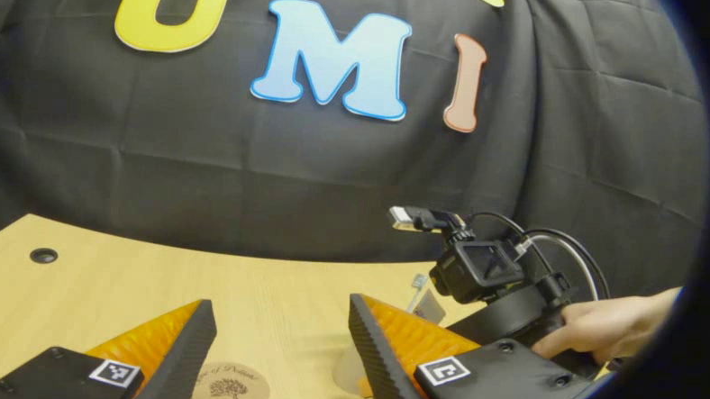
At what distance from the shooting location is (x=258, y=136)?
0.616 metres

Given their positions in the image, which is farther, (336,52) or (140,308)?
(336,52)

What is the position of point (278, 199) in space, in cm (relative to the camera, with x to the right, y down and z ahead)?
(-18.3, 0.1, 67.9)

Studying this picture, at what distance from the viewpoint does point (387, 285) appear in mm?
642

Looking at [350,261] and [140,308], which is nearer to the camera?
[140,308]

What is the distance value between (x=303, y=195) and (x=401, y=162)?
28.7 centimetres

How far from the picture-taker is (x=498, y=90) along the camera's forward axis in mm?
832

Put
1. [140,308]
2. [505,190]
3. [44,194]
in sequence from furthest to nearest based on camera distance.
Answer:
[505,190], [44,194], [140,308]

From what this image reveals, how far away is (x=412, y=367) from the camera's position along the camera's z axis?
0.287 ft

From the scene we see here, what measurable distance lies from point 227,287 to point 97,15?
32.09 inches

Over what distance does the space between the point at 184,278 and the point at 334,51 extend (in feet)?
2.178

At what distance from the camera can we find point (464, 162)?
0.842m

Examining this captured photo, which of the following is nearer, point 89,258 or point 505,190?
point 89,258

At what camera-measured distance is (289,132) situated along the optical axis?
642 mm

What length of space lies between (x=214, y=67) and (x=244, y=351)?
64.2 centimetres

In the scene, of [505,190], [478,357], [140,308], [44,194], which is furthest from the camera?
[505,190]

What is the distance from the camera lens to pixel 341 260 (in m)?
0.802

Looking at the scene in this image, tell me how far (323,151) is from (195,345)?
0.624m

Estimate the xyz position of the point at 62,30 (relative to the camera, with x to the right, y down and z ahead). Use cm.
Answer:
(-71.1, -49.0, 30.9)

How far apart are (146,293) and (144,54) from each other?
592 mm

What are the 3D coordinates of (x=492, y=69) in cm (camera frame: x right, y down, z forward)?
(50.5, -47.1, 82.3)

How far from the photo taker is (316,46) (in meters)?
0.600

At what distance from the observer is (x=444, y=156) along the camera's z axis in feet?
2.719
